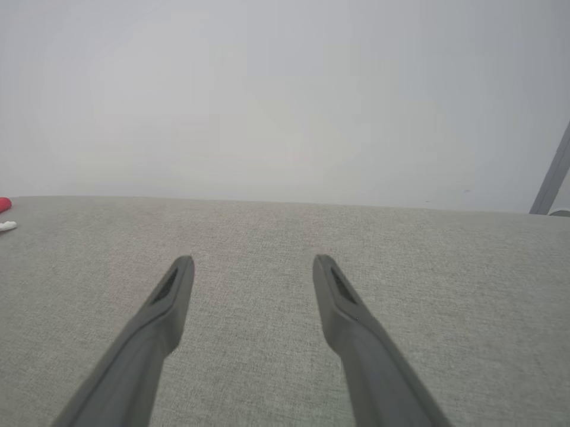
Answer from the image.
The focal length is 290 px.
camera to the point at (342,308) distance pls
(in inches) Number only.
3.3
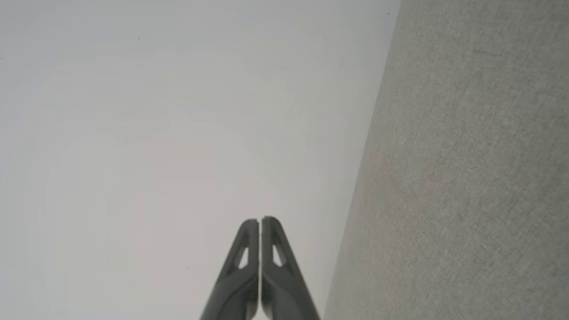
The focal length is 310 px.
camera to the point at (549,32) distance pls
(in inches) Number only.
6.5
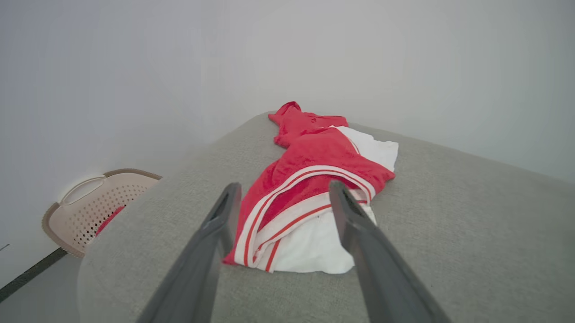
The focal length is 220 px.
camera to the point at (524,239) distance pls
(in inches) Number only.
9.6
